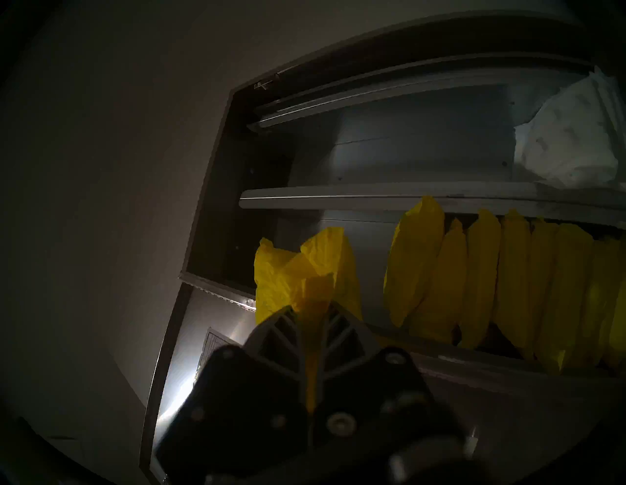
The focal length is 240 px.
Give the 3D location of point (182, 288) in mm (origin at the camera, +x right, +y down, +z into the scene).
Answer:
(-176, 60, 309)

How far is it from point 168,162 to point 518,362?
720 millimetres

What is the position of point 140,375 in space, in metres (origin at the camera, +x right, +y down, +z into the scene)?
(-0.377, 0.290, 0.452)

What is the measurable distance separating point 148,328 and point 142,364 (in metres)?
0.083

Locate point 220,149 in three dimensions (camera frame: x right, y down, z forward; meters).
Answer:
(-0.129, -0.133, 0.321)

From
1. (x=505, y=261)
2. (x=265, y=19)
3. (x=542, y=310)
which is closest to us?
(x=542, y=310)

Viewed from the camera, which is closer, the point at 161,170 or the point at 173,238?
the point at 173,238

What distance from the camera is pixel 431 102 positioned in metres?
0.215

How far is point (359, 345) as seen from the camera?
0.088 meters

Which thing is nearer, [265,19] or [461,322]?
[461,322]

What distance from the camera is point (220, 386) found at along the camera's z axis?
0.065 metres

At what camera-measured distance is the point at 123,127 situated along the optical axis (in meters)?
0.747

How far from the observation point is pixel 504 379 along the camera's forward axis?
10.8cm

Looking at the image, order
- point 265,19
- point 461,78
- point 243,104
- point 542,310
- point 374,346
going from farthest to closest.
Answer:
1. point 265,19
2. point 243,104
3. point 461,78
4. point 542,310
5. point 374,346

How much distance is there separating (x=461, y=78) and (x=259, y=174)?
0.294 m

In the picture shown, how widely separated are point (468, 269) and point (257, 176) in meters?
0.320

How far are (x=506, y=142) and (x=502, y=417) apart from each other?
254 mm

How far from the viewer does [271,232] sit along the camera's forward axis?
0.382 m

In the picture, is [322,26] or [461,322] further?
[322,26]

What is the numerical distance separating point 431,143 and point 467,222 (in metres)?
0.147

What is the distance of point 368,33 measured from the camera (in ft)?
0.678

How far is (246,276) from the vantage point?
0.367 meters

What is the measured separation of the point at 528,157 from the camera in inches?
6.73
